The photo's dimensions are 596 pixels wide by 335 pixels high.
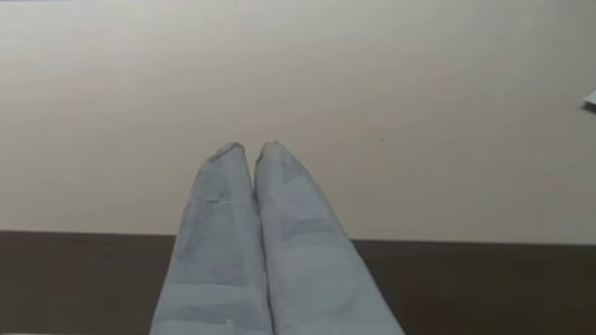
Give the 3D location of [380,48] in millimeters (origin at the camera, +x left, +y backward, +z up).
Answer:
(-59, -573, 90)

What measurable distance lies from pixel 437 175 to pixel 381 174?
0.04 meters

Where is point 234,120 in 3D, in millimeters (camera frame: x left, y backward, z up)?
(44, -480, 31)

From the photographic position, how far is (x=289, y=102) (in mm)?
503

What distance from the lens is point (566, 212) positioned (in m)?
0.44

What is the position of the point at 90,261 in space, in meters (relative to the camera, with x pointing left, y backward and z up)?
(0.118, -0.394, -0.053)

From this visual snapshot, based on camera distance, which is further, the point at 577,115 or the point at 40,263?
the point at 577,115

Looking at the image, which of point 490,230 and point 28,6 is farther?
point 28,6

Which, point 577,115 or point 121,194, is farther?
point 577,115

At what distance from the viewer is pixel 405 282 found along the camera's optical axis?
1.410ft

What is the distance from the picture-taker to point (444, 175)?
1.505 feet

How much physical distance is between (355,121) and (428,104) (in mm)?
57

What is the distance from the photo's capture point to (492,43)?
1.953 feet

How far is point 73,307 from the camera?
1.378 ft

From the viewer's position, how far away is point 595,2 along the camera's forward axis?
0.67 m

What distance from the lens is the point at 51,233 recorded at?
0.38 meters

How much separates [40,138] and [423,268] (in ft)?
0.81

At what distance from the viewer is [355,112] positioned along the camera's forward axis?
50.1 cm

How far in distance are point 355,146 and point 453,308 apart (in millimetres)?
116

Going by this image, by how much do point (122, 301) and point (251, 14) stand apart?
27.8 centimetres

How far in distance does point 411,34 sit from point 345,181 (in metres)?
0.20
